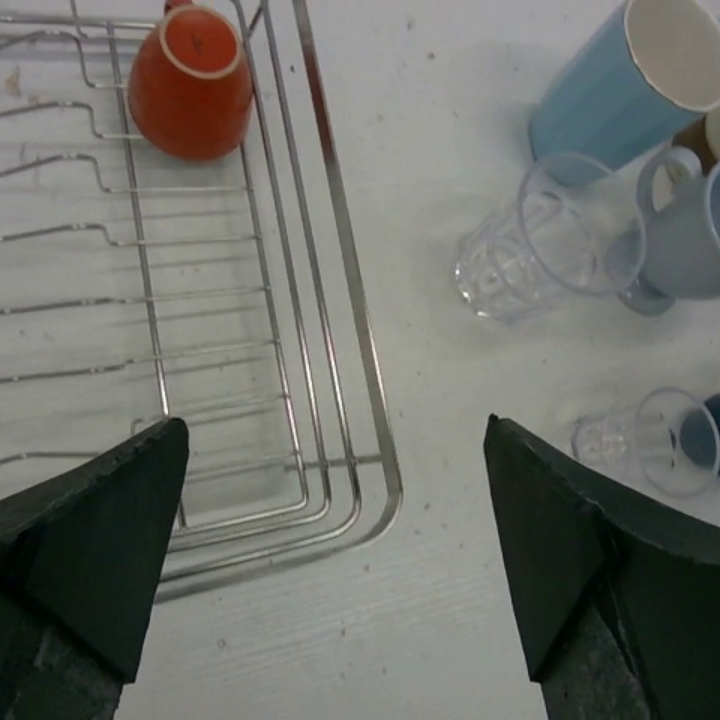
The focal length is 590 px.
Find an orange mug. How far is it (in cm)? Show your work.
Location: (189, 89)
Edge pixels: (131, 75), (253, 89)
Size in pixels = √((253 − 131)² + (89 − 75)²) = 123 px
Actual size ≈ 5.9 cm
Depth = focal length × actual size / size in pixels = 590 × 5.9 / 123 = 28.3 cm
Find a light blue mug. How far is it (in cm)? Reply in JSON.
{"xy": [656, 90], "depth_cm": 32.2}
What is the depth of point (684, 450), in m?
0.41
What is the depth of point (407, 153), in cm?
39.3
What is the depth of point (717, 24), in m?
0.35
